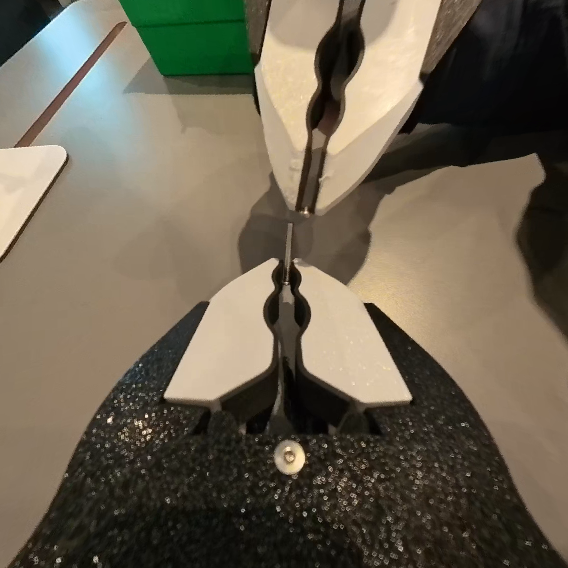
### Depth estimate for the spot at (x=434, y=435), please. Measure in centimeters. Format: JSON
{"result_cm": 5.7}

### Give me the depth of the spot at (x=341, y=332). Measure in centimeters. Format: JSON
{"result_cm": 8.3}

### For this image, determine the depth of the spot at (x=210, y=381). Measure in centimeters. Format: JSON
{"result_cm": 6.9}

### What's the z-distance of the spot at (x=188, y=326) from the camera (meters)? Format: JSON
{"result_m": 0.085}

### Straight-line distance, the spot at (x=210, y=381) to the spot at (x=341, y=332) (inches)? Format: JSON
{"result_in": 1.7}

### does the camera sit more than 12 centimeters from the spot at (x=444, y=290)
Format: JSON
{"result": true}

